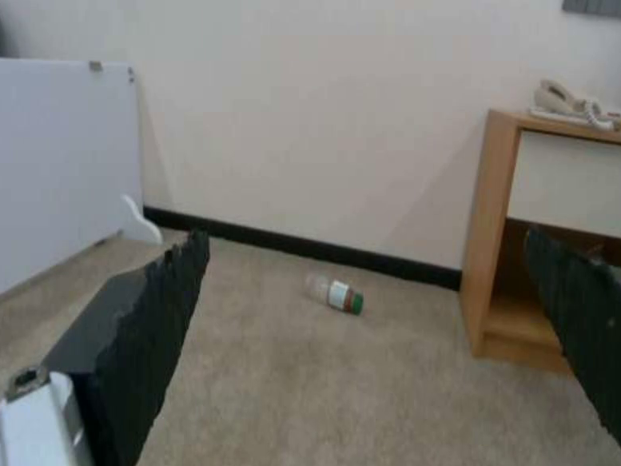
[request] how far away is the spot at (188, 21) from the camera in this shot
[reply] 121.4 cm
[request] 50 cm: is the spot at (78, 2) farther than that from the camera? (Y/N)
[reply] Y
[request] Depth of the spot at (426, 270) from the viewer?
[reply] 122.6 cm
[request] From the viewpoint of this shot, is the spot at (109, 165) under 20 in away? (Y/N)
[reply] N
